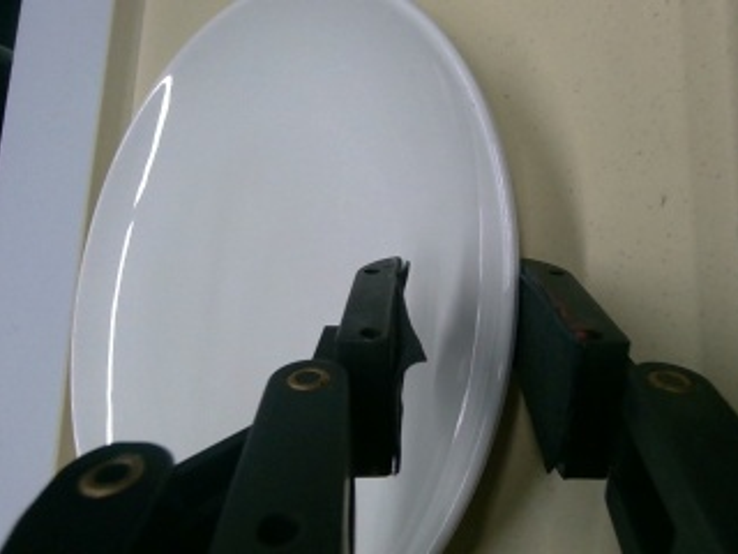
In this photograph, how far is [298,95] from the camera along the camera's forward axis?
0.652 feet

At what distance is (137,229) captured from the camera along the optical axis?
0.839 feet

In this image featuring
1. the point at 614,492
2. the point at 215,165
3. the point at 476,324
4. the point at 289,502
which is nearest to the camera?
the point at 289,502

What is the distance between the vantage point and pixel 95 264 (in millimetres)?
261

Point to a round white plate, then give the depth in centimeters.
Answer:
(266, 174), 20.6 centimeters

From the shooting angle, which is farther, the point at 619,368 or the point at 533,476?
the point at 533,476

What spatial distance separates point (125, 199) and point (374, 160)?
152mm

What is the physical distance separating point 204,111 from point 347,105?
0.280ft

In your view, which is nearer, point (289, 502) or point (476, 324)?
point (289, 502)

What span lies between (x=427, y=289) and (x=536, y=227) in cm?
3.8

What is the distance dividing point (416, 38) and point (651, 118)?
74mm

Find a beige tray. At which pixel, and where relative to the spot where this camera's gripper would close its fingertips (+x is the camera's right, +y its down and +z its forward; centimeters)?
[660,148], offset (5.9, -4.2, 1.6)

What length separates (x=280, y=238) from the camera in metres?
0.20

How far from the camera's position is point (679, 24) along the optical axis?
13.0 centimetres

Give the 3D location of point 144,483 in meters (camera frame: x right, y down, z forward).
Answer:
(-0.025, 0.023, 0.057)

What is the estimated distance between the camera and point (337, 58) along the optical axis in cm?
18.5

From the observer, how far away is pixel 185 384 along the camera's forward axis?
0.22 meters

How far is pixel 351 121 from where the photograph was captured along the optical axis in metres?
0.18

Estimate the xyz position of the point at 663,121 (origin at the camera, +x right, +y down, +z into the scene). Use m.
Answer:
(0.080, -0.042, 0.129)
